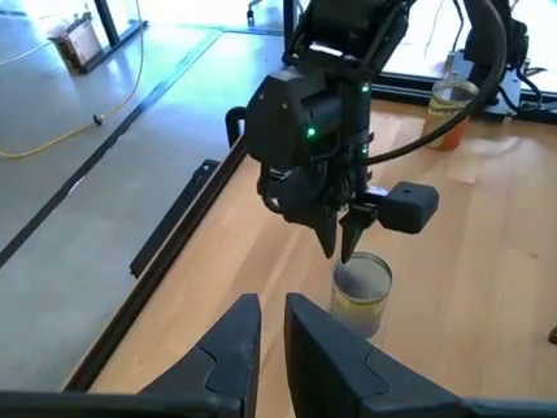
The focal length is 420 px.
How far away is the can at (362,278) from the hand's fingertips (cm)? Roughly 37.9 cm.
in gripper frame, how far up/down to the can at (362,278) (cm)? Down 14.4 cm.
